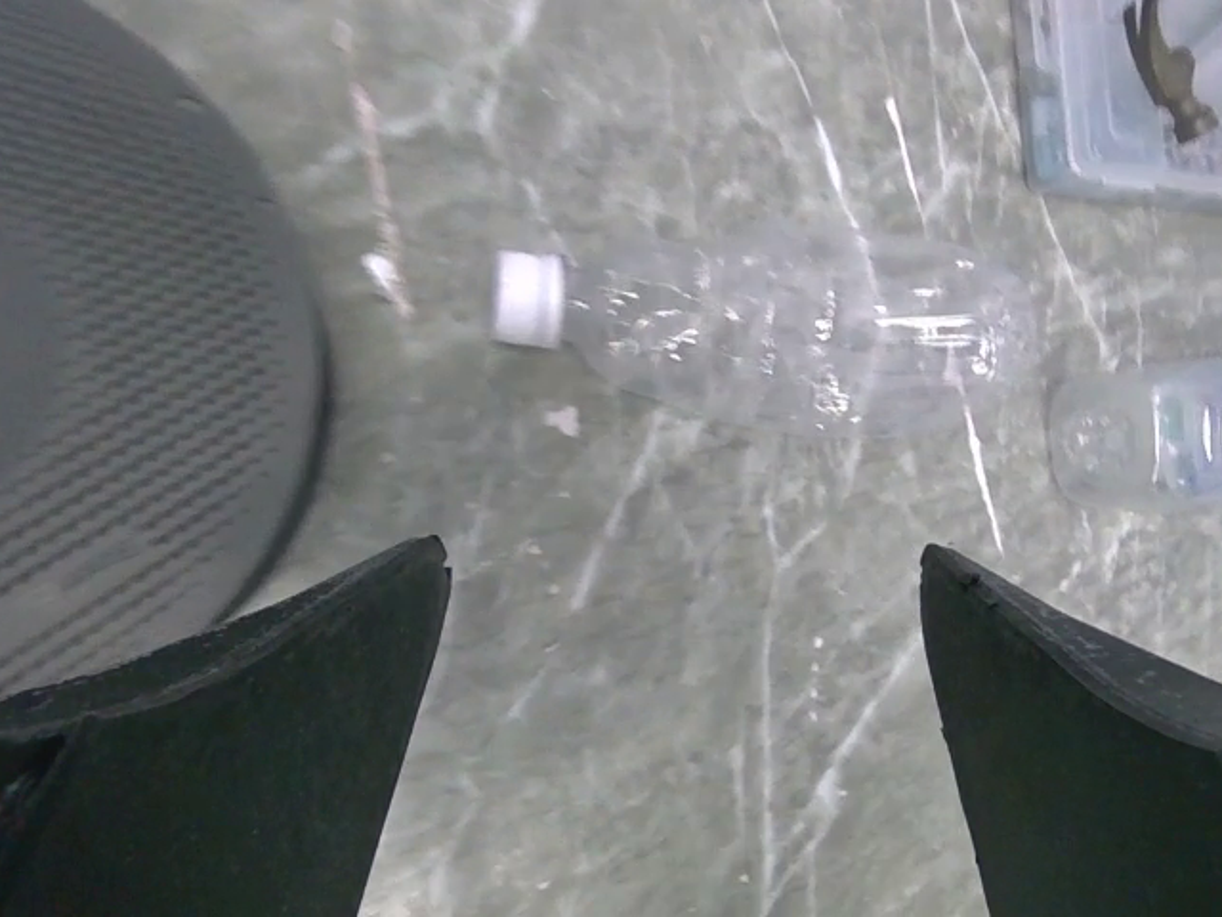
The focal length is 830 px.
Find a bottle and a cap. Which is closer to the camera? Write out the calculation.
Bottle: pixel (1190, 434), depth ≈ 35.3 cm
Cap: pixel (527, 319), depth ≈ 26.5 cm
Compare the depths: 26.5 < 35.3
Closer to the camera: cap
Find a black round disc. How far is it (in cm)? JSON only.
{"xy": [105, 486], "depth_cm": 19.6}
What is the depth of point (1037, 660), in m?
0.096
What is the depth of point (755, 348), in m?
0.336
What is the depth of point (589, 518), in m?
0.306
